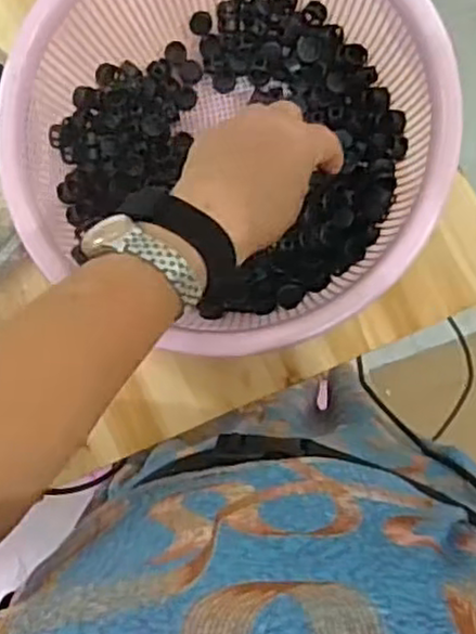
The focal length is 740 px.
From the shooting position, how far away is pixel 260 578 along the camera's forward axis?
0.845ft

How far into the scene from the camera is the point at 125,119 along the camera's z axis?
540mm

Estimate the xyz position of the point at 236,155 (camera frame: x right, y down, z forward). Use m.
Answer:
(-0.002, -0.092, 0.423)

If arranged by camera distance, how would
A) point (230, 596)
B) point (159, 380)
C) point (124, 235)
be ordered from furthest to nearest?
point (159, 380)
point (124, 235)
point (230, 596)

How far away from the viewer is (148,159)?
538 millimetres

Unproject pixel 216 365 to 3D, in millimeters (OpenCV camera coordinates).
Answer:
(-18, 35, 549)

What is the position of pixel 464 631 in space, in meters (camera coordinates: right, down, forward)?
(0.065, 0.091, 0.224)

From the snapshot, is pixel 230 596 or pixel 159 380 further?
pixel 159 380

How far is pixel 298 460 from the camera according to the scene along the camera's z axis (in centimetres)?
39.6

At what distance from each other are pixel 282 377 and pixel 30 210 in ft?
0.707

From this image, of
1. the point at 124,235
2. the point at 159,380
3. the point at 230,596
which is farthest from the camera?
the point at 159,380

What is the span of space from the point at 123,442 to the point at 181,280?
0.230m

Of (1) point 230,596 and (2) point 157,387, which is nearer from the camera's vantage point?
(1) point 230,596

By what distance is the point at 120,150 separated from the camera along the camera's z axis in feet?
1.766

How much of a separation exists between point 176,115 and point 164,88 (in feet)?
0.071

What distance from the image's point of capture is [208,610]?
22.8cm

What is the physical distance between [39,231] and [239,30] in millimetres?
210

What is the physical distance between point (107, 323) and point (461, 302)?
0.288m

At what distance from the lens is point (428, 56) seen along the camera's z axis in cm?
45.1

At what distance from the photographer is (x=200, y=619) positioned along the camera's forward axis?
0.223m

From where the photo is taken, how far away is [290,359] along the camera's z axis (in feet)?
1.792

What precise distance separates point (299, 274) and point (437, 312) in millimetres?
106
